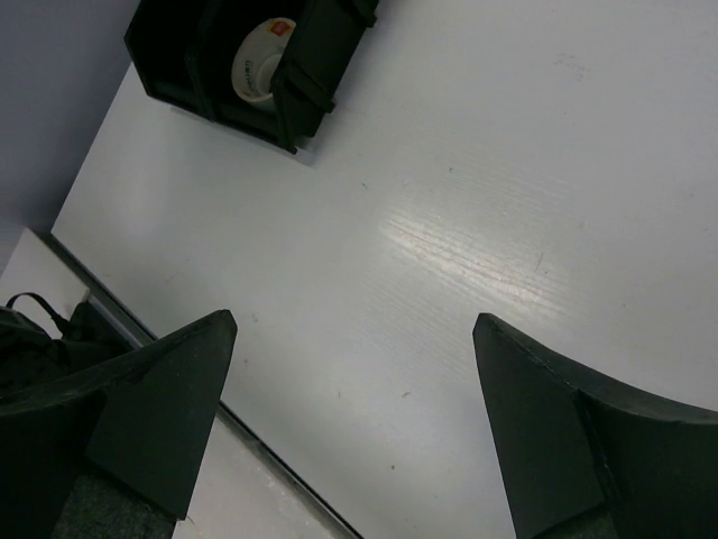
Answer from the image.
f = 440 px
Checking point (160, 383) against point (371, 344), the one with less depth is point (160, 383).
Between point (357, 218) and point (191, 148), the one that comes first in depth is point (357, 218).
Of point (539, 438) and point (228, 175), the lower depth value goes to point (539, 438).
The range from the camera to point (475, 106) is thirty-five centimetres.
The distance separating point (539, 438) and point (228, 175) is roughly forty-four centimetres.
